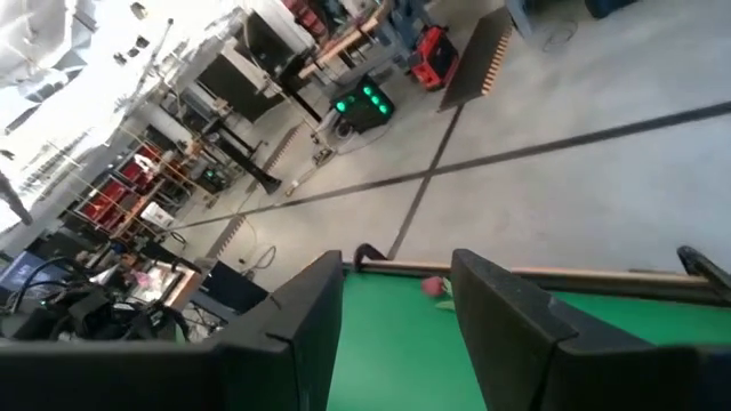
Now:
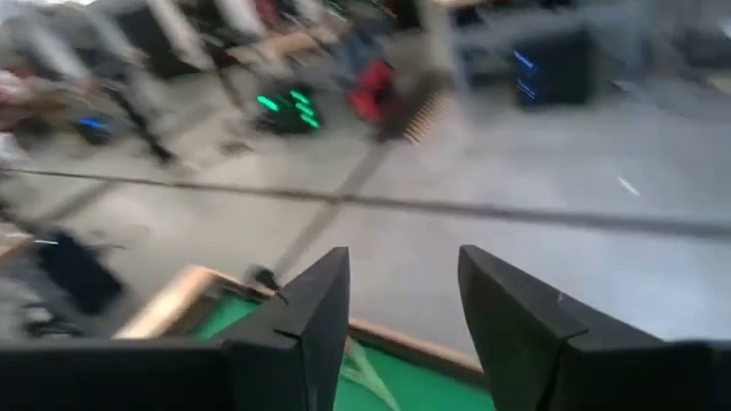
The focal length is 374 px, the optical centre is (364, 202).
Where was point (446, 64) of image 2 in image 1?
[496, 2]
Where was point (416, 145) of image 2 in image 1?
[486, 95]
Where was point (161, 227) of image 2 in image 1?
[285, 243]
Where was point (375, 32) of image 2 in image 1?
[416, 0]
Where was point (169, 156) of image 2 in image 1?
[274, 182]
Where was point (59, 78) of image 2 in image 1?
[175, 146]
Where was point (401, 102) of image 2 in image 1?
[461, 58]
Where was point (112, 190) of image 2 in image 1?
[240, 223]
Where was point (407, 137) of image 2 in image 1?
[476, 91]
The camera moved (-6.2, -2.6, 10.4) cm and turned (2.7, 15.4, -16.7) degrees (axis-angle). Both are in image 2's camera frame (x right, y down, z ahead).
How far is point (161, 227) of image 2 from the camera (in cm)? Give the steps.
In image 1: (285, 243)
Lens distortion: small
With the camera's turn undone = (285, 243) rotated by (-2.7, -15.4, 16.7) degrees = (159, 223)
Disparity in y = 223 - 227 = -4 px, too small to triangulate
Depth by eye: about 297.4 cm
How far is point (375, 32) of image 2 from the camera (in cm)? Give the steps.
In image 1: (416, 0)
Lens distortion: small
With the camera's turn undone = (416, 0) rotated by (-2.7, -15.4, 16.7) degrees = (367, 34)
Disparity in x = 367 - 375 = -8 px, too small to triangulate
Depth by eye: about 342.7 cm
